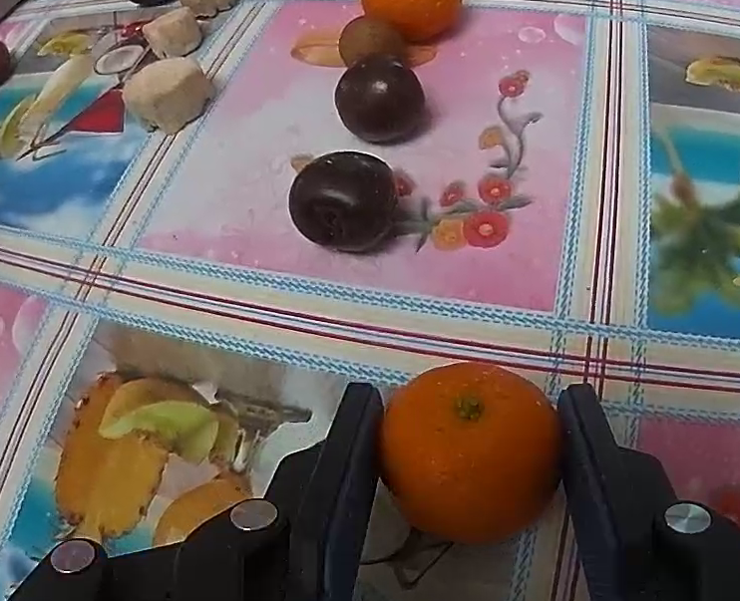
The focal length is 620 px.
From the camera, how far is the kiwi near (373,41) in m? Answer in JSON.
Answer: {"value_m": 0.181}
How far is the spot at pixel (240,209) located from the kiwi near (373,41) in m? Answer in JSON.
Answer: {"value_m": 0.067}
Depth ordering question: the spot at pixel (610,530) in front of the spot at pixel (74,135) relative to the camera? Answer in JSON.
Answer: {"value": true}
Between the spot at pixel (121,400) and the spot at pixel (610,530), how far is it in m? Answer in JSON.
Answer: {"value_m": 0.123}
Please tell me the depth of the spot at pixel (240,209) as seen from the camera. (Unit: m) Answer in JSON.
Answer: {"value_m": 0.176}
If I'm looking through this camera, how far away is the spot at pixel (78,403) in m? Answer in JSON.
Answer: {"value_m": 0.152}
